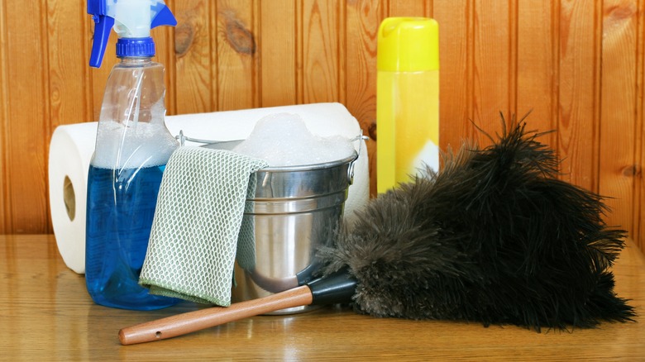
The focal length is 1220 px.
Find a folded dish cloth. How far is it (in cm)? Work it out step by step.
Pixel: (198, 225)
Endpoints: (180, 297), (217, 150)
Apparent span = sqrt((217 - 180)^2 + (297 - 150)^2) = 152 px
Real span ≈ 12.0 cm
Depth = focal length * real span / apparent span = 1220 * 12.0 / 152 = 96.3 cm
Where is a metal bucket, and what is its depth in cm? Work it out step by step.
Pixel: (289, 227)
Endpoints: (244, 300), (355, 153)
Apparent span = sqrt((355 - 244)^2 + (300 - 153)^2) = 184 px
Real span ≈ 14.9 cm
Depth = focal length * real span / apparent span = 1220 * 14.9 / 184 = 98.8 cm
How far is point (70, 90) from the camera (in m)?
1.284
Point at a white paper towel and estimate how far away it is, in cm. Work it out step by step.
Pixel: (193, 126)
Endpoints: (51, 188), (359, 126)
Apparent span = sqrt((359 - 51)^2 + (188 - 126)^2) = 314 px
Real span ≈ 29.3 cm
Depth = focal length * real span / apparent span = 1220 * 29.3 / 314 = 113.8 cm
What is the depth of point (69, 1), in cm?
126.5
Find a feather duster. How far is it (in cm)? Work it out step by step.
Pixel: (462, 250)
Endpoints: (119, 336), (623, 233)
Apparent span = sqrt((623 - 119)^2 + (336 - 233)^2) = 514 px
Real span ≈ 41.3 cm
Depth = focal length * real span / apparent span = 1220 * 41.3 / 514 = 98.0 cm
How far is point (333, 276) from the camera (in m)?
0.988
